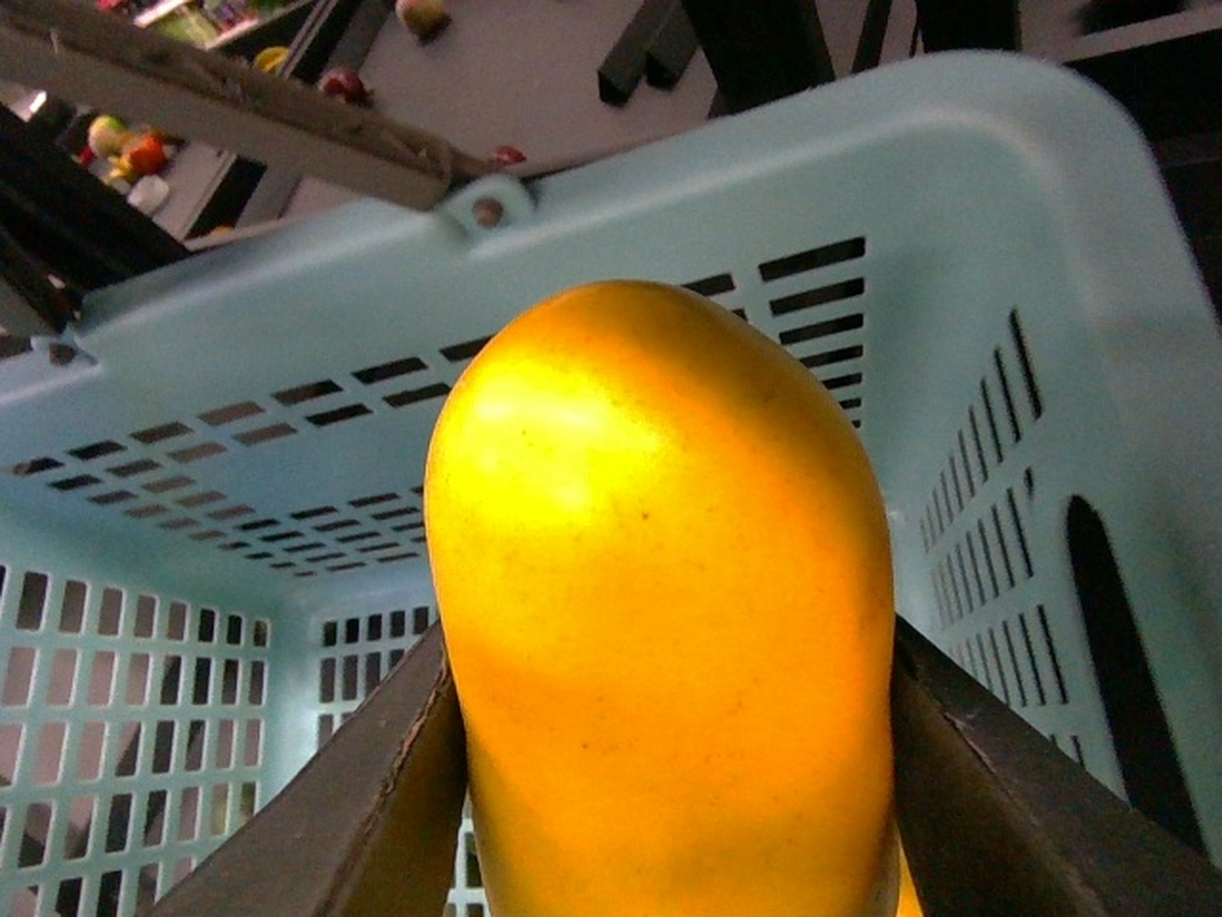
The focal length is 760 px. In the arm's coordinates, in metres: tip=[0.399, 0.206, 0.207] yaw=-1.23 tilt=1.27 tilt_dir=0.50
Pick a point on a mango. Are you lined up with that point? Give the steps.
Mango: pixel (659, 633)
Spot straight below the gripper: (671, 638)
Error right in the picture ≈ 0.010 m
Error up in the picture ≈ -0.015 m
Picture right, in the arm's axes = (cos(yaw), sin(yaw)) = (cos(-1.23), sin(-1.23)) = (0.334, -0.942)
Picture up, in the arm's axes = (-sin(yaw), cos(yaw)) = (0.942, 0.334)
Move = error right × picture right + error up × picture up = 0.010 × (0.334, -0.942) + (-0.015) × (0.942, 0.334) = (-0.011, -0.014) m
Goal = tip + move = (0.399, 0.206) + (-0.011, -0.014) = (0.388, 0.192) m
Distance to move = √((-0.011)² + (-0.014)²) = 0.018 m
Lined up (within 0.02 m)? 0.018 < 0.02, so yes
